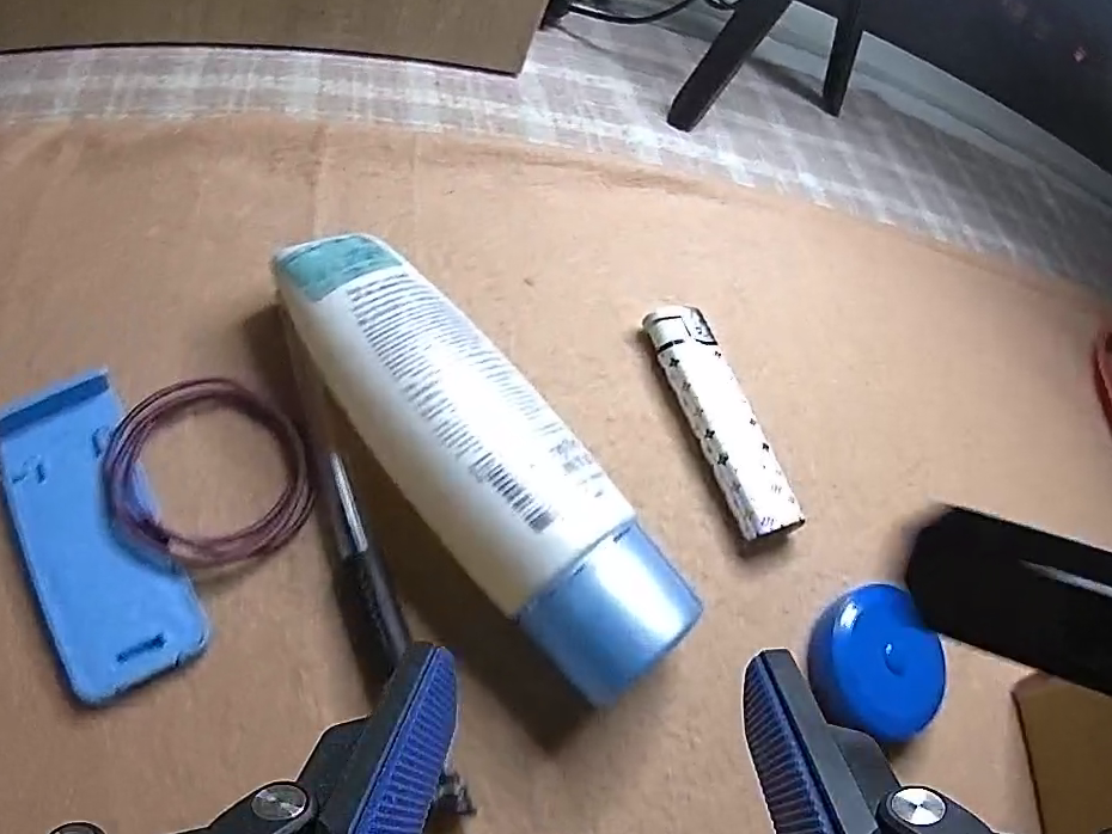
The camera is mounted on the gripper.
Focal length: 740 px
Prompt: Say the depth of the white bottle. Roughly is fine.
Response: Estimated at 6 inches.

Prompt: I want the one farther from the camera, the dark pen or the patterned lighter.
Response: The patterned lighter, I'd say.

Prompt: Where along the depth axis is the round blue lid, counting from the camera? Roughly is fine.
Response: 8 inches from the camera.

